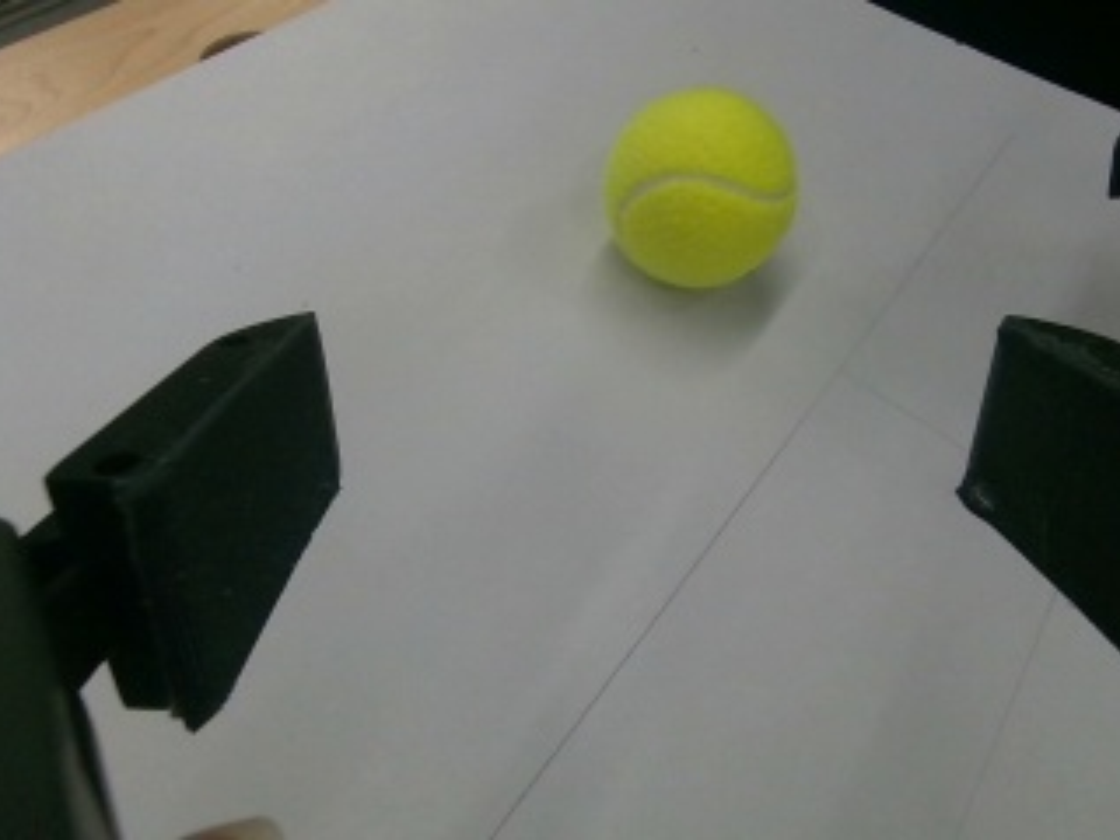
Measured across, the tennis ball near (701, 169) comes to 6.2 cm.
